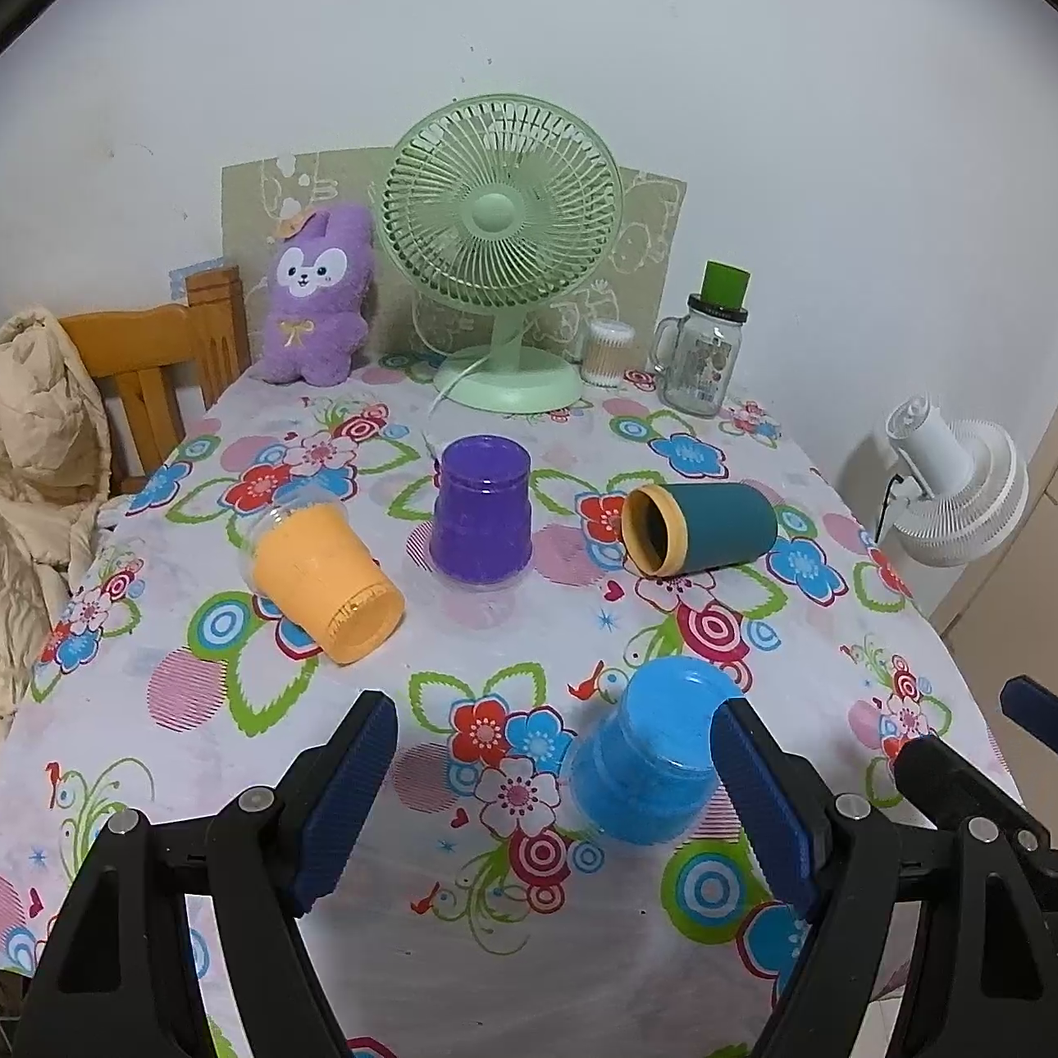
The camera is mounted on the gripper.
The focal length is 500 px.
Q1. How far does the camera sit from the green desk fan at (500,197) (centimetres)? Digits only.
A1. 33.0

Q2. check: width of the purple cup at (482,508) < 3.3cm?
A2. no

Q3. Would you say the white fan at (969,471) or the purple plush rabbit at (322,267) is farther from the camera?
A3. white fan

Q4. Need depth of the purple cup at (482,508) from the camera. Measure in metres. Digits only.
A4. 0.288

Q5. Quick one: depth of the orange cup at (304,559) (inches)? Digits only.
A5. 9.6

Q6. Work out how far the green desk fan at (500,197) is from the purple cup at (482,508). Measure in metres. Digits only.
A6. 0.269

